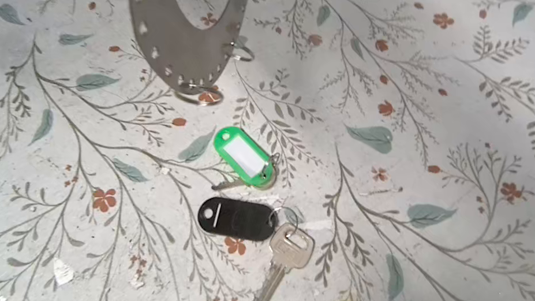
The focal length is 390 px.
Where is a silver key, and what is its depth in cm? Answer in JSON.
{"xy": [291, 244], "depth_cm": 23.5}
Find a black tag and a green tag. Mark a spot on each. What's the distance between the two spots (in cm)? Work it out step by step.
Black tag: at (226, 217), depth ≈ 24.1 cm
Green tag: at (234, 145), depth ≈ 26.3 cm
Gap across the image ≈ 4.2 cm
Depth gap = 26.3 - 24.1 = 2.2 cm
Total distance = √(gap across the image² + depth gap²) = √(4.2² + 2.2²) = 4.7 cm
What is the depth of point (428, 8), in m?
0.330
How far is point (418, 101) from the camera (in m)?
0.287
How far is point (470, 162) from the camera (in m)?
0.266
